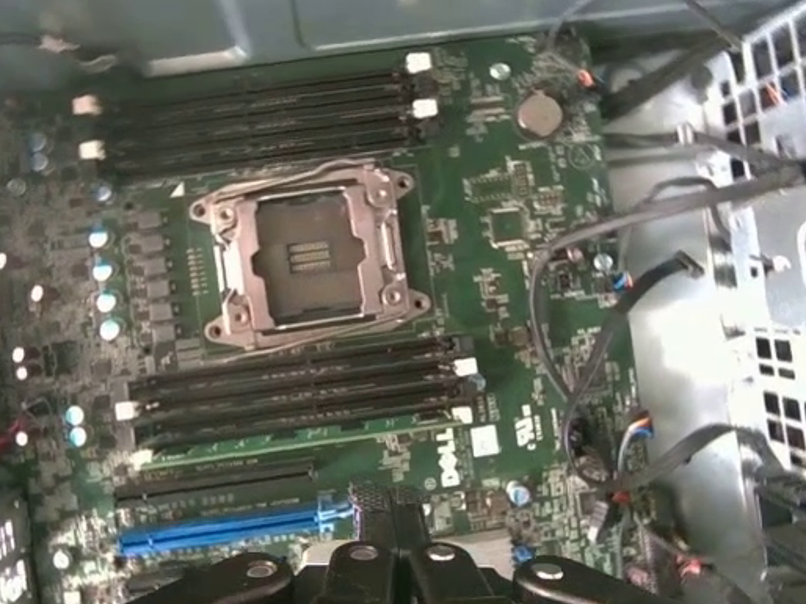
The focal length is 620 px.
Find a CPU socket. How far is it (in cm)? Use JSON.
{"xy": [306, 242], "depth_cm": 28.3}
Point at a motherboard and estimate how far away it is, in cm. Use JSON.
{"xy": [246, 278], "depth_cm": 27.6}
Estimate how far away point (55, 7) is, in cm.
21.7
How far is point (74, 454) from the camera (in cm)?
28.1
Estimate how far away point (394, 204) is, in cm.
28.2
